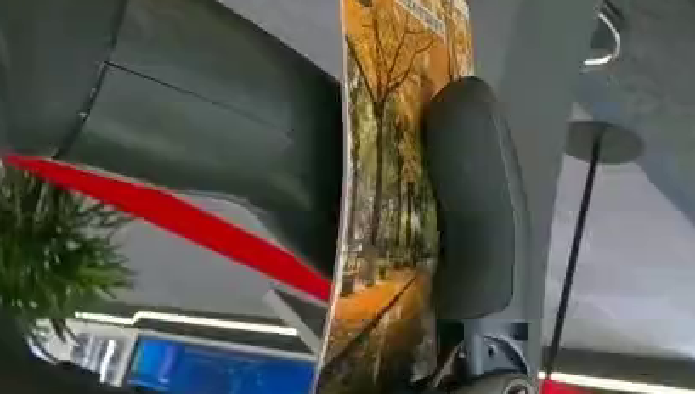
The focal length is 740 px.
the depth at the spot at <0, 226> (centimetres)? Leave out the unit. 242.1
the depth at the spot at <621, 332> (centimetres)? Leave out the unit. 442.1
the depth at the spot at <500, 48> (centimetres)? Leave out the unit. 112.1
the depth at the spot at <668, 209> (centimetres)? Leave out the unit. 259.1
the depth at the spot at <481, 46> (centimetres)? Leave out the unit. 115.8
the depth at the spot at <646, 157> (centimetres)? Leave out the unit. 229.0
